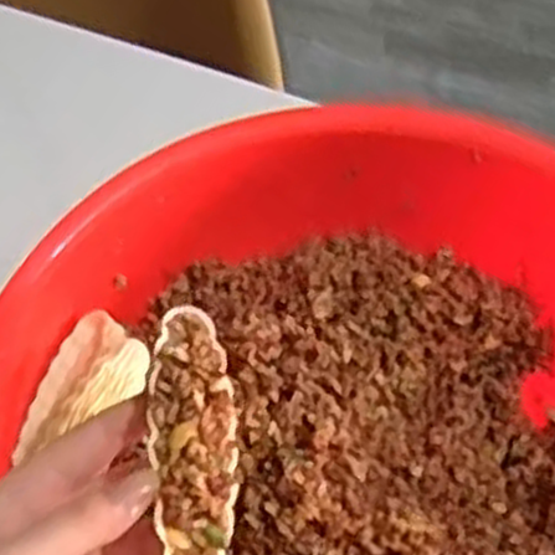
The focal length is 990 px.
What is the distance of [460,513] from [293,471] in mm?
110

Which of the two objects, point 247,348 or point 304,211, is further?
point 304,211

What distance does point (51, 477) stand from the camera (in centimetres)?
38.5

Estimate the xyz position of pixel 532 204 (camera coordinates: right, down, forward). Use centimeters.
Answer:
(14.3, -4.2, 57.3)

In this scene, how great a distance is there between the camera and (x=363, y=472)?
0.51 meters

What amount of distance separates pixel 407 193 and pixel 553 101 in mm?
1260

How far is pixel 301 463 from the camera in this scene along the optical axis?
491 mm

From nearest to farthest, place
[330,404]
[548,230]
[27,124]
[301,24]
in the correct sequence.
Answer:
[330,404]
[548,230]
[27,124]
[301,24]

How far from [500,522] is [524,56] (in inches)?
55.04

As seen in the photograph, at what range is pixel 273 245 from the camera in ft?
2.05

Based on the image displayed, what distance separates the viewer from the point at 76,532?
1.166 feet

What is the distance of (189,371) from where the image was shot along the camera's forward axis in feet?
1.28

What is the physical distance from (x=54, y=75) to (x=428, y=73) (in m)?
1.07

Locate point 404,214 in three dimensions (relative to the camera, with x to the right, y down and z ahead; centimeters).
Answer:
(7.7, -3.9, 61.4)

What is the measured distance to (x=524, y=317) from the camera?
606mm

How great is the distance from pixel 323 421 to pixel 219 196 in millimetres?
142

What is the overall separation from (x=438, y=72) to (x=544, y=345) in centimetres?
124.0

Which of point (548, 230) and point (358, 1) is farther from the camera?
point (358, 1)

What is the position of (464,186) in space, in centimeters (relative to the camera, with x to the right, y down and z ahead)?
(10.7, -5.3, 57.9)

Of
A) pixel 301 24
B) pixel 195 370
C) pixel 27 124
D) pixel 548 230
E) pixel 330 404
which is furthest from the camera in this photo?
pixel 301 24

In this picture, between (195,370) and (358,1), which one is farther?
(358,1)

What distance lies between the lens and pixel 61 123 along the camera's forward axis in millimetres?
815

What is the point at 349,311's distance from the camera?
21.85 inches
